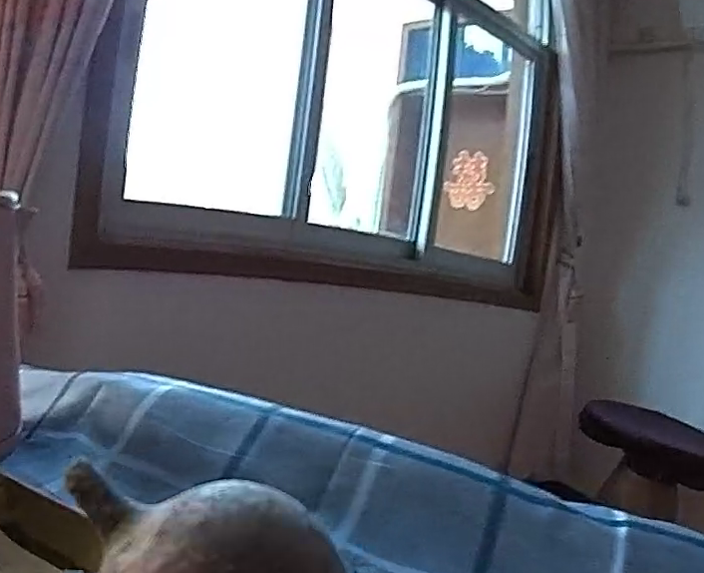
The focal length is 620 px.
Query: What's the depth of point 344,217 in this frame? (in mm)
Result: Roughly 1848 mm.
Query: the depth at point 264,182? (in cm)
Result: Somewhere near 162.6 cm.
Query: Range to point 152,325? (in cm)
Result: Roughly 133.6 cm.
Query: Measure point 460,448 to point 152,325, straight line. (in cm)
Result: I get 139.7 cm.
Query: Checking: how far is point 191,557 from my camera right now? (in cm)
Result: About 8.3 cm.
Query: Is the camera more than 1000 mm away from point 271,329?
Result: yes
